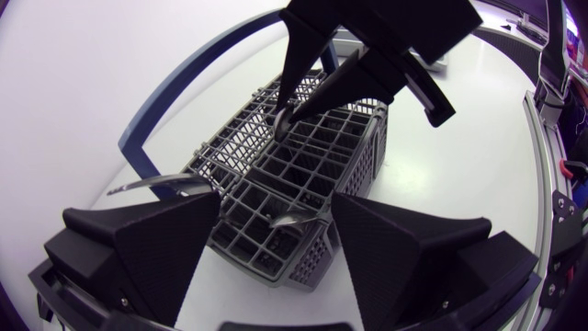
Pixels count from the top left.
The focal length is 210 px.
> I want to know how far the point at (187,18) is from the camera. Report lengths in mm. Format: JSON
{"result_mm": 516}
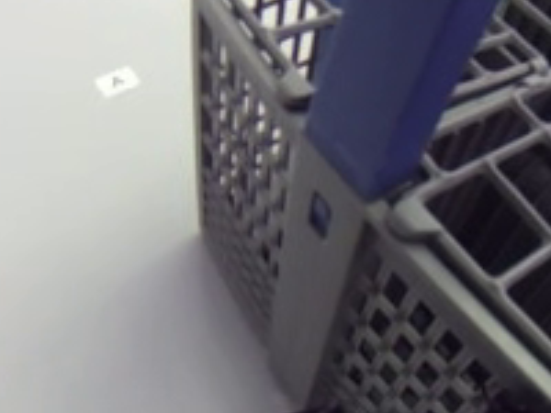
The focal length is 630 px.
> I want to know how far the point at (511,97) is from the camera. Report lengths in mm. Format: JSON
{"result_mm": 116}
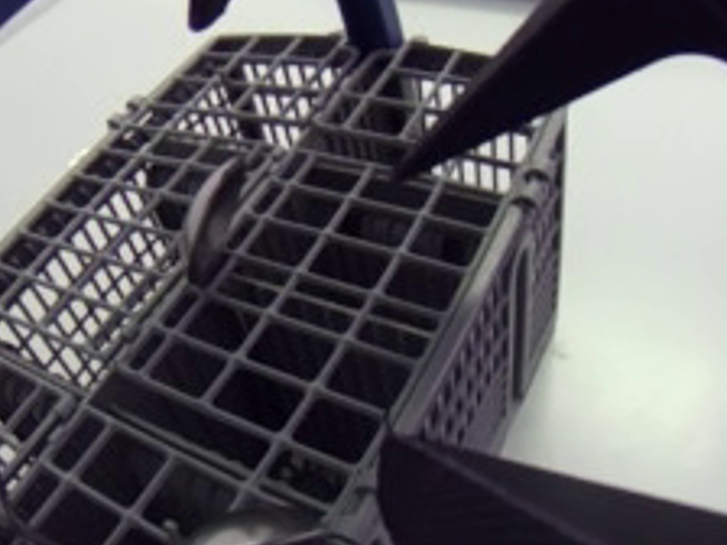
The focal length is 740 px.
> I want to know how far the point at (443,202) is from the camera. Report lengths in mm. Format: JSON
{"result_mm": 201}
